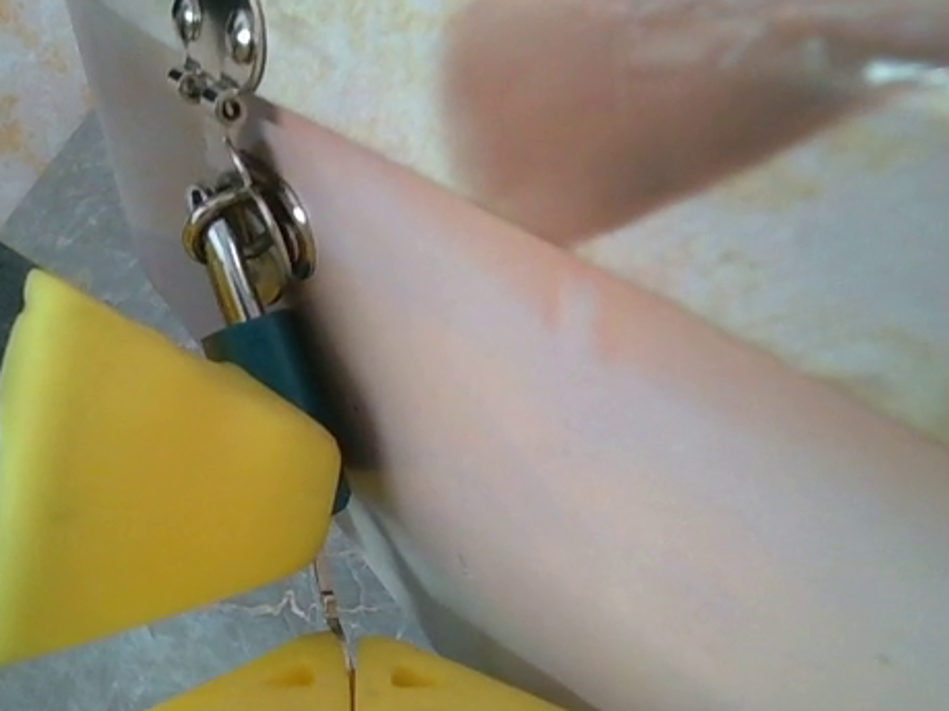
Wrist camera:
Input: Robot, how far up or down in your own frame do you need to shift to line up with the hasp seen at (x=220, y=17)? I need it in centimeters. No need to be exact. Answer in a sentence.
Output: In the end effector frame, the vertical misalignment between the approach axis and the hasp seen at (x=220, y=17) is 7 cm up.
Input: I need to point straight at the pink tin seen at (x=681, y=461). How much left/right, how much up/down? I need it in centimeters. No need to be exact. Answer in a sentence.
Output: Lining up the fingers on the pink tin seen at (x=681, y=461) means moving them 2 cm to the right and 4 cm up.
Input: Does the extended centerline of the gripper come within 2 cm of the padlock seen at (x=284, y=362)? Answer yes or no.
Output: no
